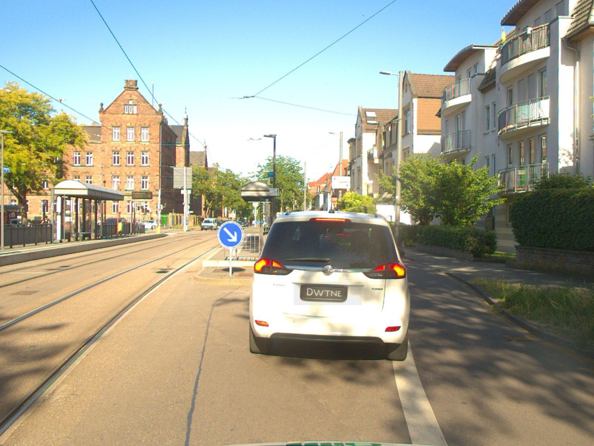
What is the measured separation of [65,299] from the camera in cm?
1176

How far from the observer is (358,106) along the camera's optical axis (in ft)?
227

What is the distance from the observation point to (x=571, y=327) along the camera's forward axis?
8.52 meters

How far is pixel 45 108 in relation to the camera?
56.3m

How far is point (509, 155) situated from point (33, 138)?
41.4 metres

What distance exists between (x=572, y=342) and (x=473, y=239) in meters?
16.0

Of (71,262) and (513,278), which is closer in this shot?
(513,278)

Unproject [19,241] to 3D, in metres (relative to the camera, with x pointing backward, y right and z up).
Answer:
(-26.43, -12.17, -0.75)

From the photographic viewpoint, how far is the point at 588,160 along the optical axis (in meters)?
23.8

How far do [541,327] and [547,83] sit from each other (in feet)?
64.8

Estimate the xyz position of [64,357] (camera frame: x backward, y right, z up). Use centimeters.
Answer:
(-672, -260, -143)

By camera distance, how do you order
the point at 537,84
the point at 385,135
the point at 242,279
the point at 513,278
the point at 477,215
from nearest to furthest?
the point at 242,279, the point at 513,278, the point at 537,84, the point at 477,215, the point at 385,135

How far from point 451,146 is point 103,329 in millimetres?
33470

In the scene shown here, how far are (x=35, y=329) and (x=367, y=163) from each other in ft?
197

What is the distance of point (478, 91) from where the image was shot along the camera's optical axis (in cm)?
3441

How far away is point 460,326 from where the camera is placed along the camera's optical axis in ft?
30.0

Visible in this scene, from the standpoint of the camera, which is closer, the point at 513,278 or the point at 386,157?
the point at 513,278

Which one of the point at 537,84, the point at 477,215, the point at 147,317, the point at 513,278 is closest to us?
the point at 147,317

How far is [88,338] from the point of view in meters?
7.80

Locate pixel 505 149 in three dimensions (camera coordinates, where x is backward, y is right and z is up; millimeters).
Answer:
(-30360, 10603, 3540)

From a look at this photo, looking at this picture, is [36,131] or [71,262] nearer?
[71,262]

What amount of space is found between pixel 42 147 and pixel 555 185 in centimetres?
4855

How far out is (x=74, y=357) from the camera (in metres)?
6.93
